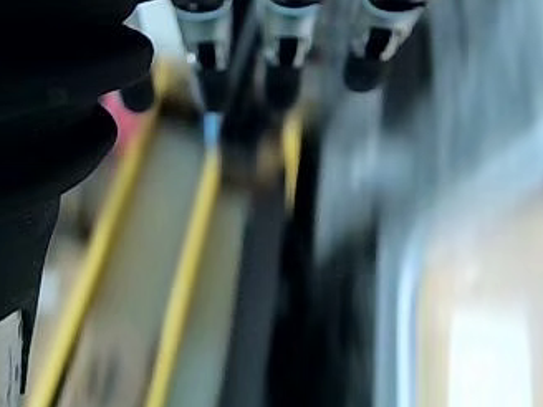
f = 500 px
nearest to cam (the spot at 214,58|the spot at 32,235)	spot at 32,235
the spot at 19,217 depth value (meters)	0.058
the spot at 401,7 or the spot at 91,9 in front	spot at 91,9
